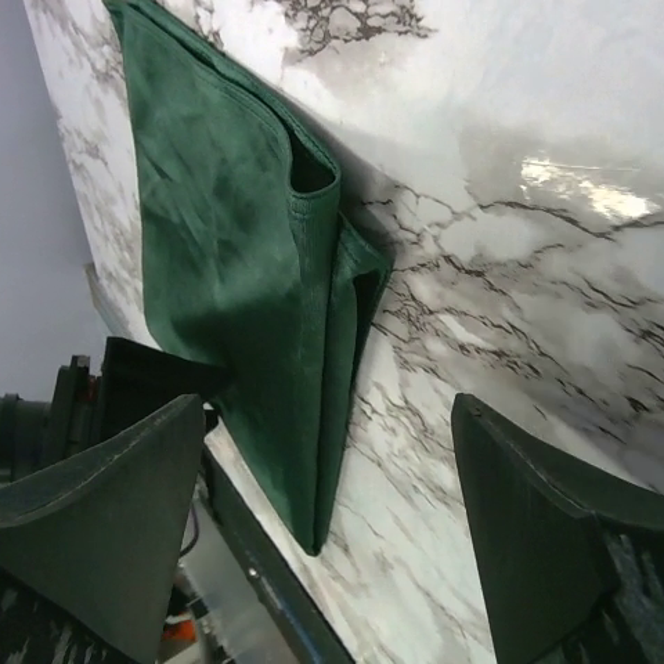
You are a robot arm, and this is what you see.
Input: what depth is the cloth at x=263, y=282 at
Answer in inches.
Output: 10.2 inches
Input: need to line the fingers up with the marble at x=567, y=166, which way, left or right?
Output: right
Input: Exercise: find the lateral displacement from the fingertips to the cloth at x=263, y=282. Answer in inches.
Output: 1.3 inches to the left
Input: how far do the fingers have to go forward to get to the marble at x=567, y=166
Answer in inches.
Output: 1.0 inches
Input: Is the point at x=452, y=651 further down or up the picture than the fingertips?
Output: down
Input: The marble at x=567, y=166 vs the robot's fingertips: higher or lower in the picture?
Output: higher
